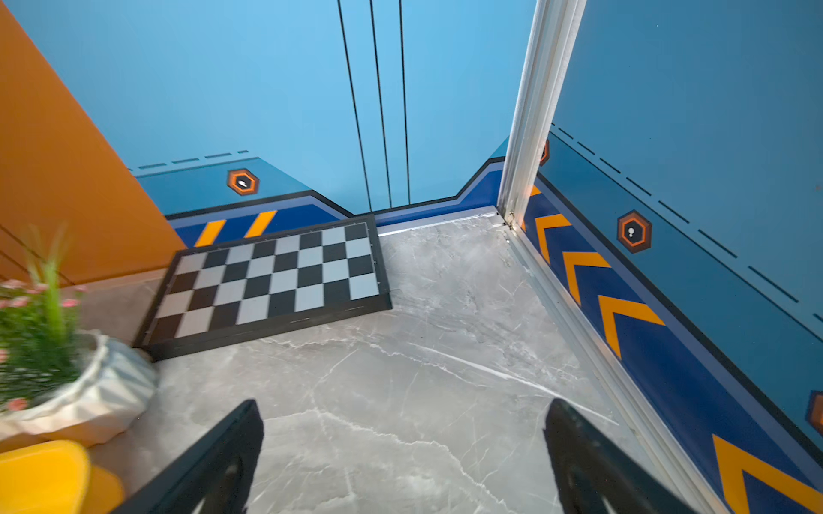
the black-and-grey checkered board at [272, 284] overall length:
31.0 centimetres
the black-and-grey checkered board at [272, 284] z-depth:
39.8 centimetres
